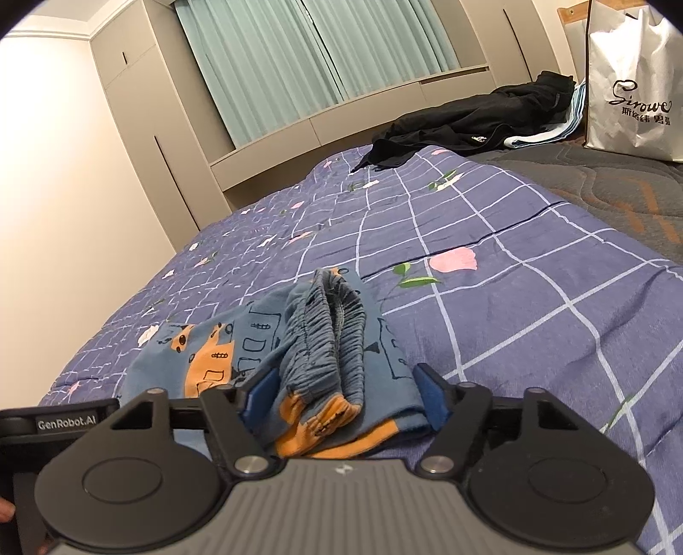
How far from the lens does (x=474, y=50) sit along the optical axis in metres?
1.409

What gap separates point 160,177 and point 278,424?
2198 millimetres

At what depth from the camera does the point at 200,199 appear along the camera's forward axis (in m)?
1.837

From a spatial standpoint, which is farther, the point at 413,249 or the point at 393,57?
the point at 393,57

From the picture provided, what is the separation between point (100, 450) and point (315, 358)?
0.105 metres

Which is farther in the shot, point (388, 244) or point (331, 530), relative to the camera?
point (388, 244)

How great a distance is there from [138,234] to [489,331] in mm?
2127

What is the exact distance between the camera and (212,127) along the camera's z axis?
1.877 metres

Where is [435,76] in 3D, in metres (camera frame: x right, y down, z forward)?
(0.521, -1.277, 1.459)

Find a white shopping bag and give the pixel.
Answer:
(632, 81)

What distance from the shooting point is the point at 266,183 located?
1.911 meters

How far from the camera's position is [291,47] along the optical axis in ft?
5.612

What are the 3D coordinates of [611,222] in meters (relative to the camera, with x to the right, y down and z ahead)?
(0.281, -0.078, 0.239)

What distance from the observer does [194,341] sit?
0.222 meters

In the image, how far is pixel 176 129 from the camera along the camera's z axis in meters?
1.599

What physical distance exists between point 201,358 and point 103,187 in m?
1.982

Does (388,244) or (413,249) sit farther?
(388,244)

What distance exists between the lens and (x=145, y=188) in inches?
70.52

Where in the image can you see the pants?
(265,350)
